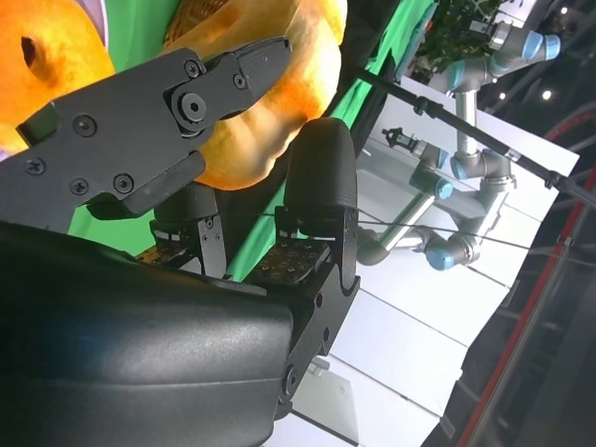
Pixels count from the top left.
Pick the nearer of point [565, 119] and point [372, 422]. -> Point [372, 422]
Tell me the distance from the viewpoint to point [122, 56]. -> 0.31 metres
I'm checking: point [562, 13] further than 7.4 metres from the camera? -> No
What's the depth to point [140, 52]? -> 0.33 metres
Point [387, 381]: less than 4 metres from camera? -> Yes
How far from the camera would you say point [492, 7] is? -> 2.96 metres
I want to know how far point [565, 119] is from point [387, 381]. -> 3.90 metres
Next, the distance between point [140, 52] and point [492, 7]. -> 3.46 metres
